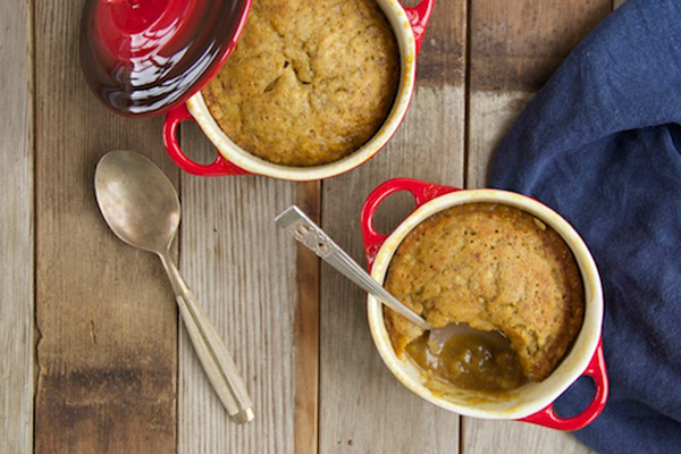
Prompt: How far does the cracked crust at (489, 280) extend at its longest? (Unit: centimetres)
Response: 8.5 centimetres

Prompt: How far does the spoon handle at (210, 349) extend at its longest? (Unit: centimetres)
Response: 8.8 centimetres

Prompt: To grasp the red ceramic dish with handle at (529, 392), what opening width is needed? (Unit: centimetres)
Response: 9.8 centimetres

